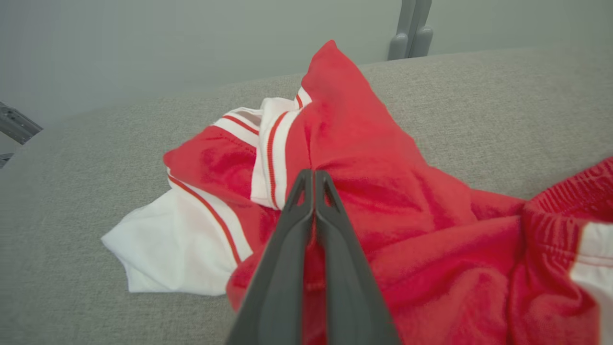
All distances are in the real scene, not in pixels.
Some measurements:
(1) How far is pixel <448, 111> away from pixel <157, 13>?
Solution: 423 mm.
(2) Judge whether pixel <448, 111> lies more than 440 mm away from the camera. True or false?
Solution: False.
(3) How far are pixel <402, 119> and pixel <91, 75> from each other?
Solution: 503 mm.
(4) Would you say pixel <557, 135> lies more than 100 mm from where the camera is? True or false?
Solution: True.
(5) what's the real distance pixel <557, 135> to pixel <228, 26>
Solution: 458 mm.
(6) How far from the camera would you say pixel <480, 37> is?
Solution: 540 mm.
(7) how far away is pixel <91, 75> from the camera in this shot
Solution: 384 mm.
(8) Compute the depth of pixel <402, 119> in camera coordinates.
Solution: 180 mm.
